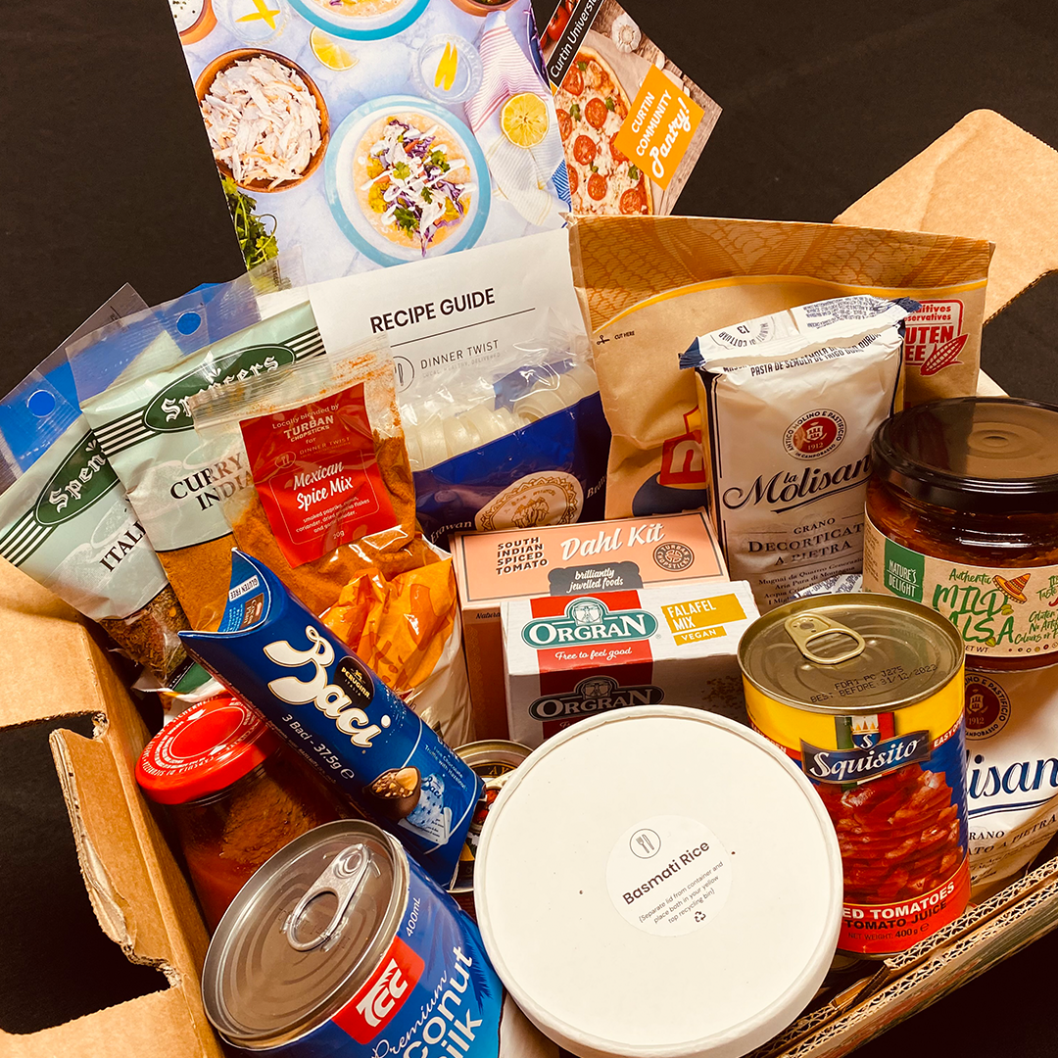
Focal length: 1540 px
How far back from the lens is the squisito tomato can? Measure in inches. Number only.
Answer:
19.8
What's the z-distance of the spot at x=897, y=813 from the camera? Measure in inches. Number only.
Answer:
20.4
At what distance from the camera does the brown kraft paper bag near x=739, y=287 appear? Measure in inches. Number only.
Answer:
24.5
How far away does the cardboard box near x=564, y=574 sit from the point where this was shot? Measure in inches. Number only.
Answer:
24.3
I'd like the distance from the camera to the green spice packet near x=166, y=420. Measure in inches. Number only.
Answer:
23.1
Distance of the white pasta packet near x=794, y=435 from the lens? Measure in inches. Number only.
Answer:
23.9
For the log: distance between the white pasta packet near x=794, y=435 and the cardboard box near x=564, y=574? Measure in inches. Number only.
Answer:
4.2
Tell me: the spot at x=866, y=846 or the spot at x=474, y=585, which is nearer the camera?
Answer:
spot at x=866, y=846
